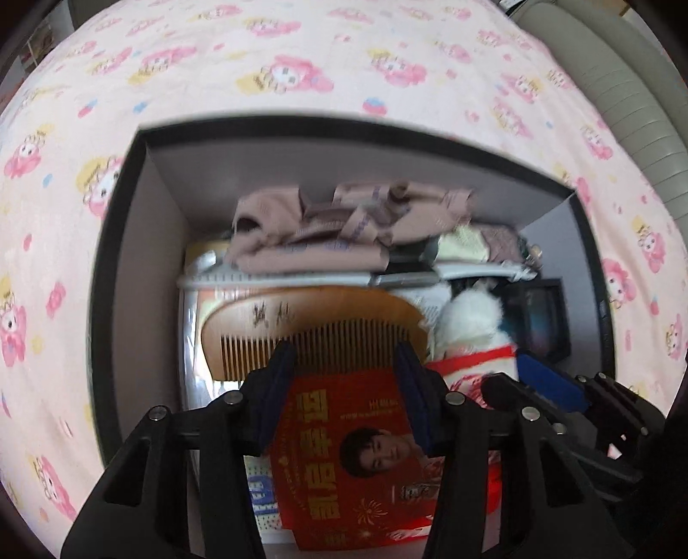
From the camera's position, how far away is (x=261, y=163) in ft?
0.394

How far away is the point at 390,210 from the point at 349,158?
0.119ft

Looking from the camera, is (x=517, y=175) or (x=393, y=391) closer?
(x=393, y=391)

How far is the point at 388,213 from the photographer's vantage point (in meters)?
0.140

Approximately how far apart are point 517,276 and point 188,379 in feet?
0.728

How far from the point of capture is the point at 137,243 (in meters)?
0.091

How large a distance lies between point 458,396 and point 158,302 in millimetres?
141

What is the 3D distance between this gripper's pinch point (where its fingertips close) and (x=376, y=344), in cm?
1.8

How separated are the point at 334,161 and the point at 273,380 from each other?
0.106 meters

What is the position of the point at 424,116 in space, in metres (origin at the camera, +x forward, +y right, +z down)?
(0.247, 0.093, -0.187)

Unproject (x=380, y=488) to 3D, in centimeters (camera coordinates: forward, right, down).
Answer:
(8.8, 1.6, 8.9)

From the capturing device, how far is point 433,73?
10.96 inches

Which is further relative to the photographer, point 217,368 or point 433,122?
point 433,122

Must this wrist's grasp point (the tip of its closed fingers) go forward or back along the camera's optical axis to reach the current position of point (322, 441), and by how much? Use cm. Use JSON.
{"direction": "back", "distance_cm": 3.3}

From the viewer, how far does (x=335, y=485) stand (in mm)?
89

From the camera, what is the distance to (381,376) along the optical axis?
0.109 meters

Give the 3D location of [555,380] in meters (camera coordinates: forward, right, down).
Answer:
(0.100, 0.115, 0.054)

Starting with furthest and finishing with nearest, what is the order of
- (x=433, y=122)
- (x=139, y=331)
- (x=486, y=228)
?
(x=433, y=122) > (x=486, y=228) > (x=139, y=331)

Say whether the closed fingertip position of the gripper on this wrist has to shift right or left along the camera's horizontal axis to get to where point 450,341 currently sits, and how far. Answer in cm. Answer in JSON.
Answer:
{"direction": "right", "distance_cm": 5.7}

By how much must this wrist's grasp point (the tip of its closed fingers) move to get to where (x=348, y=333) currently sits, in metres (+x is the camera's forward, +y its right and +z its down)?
(0.003, 0.003, -0.008)

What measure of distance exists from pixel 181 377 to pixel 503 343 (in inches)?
6.92

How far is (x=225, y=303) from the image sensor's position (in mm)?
131

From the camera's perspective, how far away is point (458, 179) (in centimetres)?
14.2

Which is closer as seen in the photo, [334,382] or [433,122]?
[334,382]

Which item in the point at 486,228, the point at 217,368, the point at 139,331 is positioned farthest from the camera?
the point at 486,228

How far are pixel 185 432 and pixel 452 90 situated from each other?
1.402ft

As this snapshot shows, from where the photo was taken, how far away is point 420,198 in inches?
5.87
